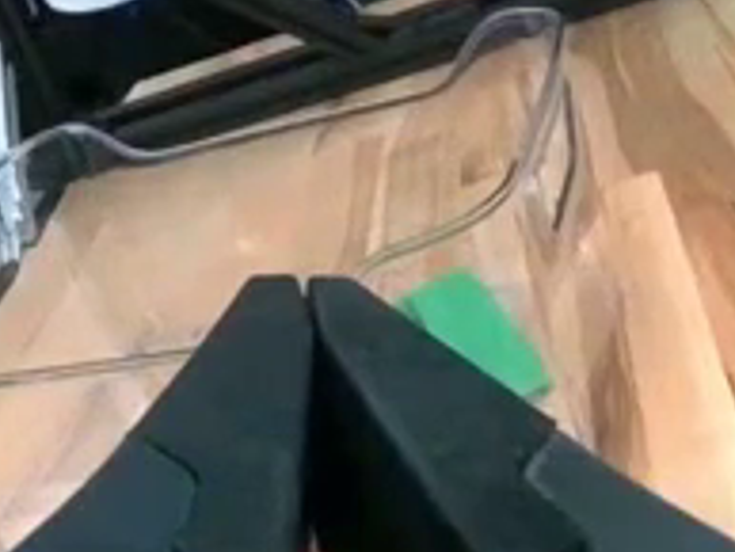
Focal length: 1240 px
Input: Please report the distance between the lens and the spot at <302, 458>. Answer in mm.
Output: 76 mm.
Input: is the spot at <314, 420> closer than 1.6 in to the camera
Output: Nope.
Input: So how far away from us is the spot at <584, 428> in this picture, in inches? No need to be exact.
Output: It's roughly 16 in from the lens.
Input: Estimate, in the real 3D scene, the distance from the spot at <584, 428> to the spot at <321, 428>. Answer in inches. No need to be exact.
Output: 13 in or so.
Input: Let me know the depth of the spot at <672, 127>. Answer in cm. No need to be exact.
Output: About 58 cm from the camera.
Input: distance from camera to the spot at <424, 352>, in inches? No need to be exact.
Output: 4 in.
